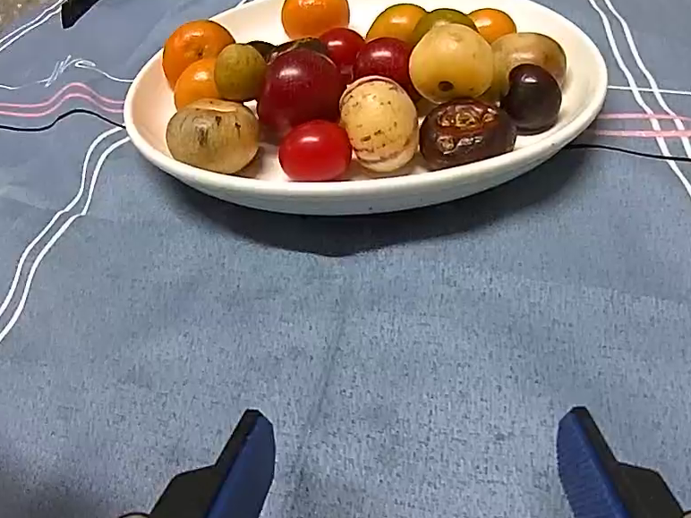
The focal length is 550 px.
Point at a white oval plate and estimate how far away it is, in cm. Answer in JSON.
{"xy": [562, 134], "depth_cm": 20.9}
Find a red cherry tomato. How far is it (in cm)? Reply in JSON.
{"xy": [316, 149], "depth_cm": 21.8}
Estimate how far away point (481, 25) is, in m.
0.291
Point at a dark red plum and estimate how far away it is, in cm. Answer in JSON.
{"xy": [300, 87], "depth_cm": 22.1}
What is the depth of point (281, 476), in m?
0.149
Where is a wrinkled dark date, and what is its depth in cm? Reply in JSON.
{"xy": [465, 131], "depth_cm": 22.2}
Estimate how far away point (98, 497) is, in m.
0.141
